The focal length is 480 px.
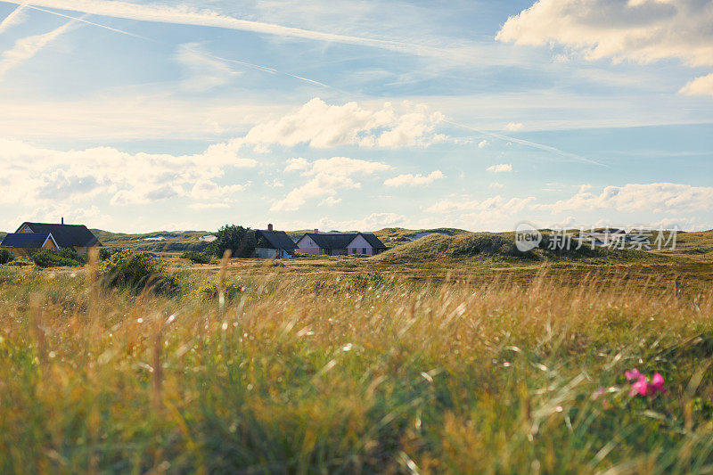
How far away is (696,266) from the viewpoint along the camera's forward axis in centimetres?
2712

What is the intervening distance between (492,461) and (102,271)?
13264 mm

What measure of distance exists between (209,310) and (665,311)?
23.2 feet

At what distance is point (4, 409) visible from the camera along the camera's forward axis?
3219 millimetres

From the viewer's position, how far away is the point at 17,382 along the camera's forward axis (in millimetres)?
3719

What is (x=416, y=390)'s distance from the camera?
3.88 metres

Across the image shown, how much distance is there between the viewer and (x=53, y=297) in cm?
1106

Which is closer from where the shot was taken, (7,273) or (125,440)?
(125,440)

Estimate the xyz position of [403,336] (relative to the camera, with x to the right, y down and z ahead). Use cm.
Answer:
(48, 101, 488)

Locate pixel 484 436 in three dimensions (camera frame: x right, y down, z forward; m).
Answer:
(0.78, 1.22, 2.94)

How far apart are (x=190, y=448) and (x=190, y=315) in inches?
166

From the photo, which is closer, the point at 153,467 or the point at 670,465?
the point at 153,467

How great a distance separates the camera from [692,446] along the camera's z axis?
3.59 meters

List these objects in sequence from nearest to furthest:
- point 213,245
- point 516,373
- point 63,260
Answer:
point 516,373 → point 63,260 → point 213,245

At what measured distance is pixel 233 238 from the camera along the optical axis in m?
56.2

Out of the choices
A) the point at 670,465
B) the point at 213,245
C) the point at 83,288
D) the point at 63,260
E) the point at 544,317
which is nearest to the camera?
the point at 670,465

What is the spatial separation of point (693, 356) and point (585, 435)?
3572 millimetres

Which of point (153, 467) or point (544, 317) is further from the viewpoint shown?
point (544, 317)

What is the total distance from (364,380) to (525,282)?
15.8 m

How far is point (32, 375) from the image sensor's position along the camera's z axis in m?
3.86

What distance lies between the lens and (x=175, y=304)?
31.1ft

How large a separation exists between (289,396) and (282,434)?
2.24 ft

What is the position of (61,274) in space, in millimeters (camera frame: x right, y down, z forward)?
(-9579, 1185, 15531)
